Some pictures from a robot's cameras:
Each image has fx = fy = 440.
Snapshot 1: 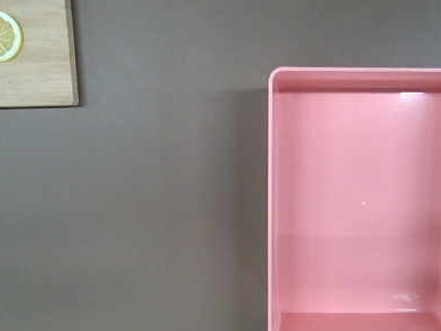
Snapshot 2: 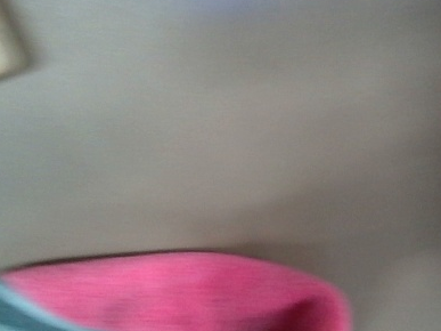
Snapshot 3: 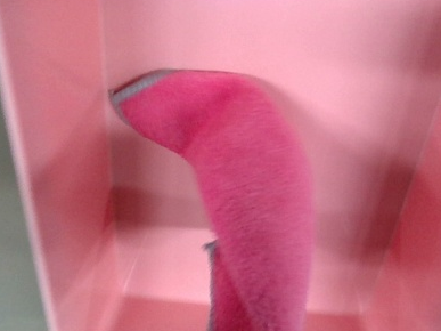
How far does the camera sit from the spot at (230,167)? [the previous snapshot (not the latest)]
~20.6 cm.
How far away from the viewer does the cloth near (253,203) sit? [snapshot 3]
~18.9 cm.
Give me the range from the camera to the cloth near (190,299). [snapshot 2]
~21.7 cm.
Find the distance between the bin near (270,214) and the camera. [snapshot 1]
~47.2 cm.
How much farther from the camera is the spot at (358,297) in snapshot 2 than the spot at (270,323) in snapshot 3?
7.9 cm.
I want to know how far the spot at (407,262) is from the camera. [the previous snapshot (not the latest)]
~22.2 cm.
